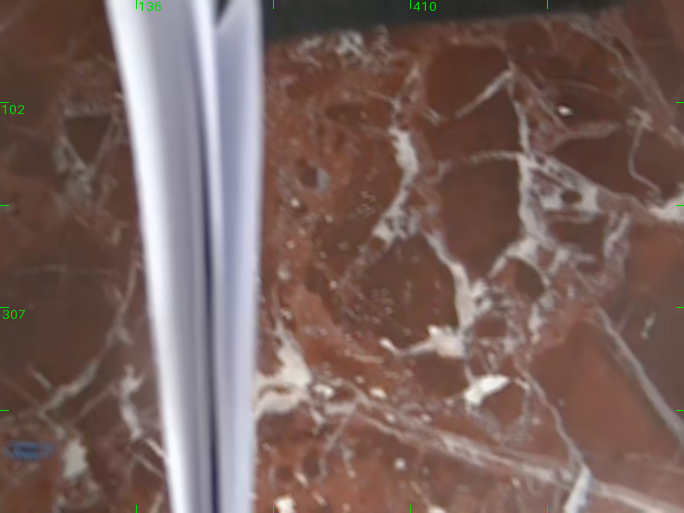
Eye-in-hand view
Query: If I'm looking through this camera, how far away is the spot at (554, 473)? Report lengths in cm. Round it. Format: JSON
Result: {"value_cm": 38}
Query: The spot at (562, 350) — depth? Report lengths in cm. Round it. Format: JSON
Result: {"value_cm": 42}
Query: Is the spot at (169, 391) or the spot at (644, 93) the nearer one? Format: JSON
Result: {"value": "spot at (169, 391)"}
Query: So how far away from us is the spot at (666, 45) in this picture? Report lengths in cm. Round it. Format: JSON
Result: {"value_cm": 53}
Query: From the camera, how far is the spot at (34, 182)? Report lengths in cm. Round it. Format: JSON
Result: {"value_cm": 43}
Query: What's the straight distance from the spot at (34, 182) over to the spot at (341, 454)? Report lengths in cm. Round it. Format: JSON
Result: {"value_cm": 27}
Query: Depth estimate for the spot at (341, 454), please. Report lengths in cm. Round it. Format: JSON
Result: {"value_cm": 37}
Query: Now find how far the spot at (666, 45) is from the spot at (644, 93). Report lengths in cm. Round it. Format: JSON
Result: {"value_cm": 5}
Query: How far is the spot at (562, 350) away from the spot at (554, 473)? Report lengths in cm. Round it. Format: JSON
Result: {"value_cm": 7}
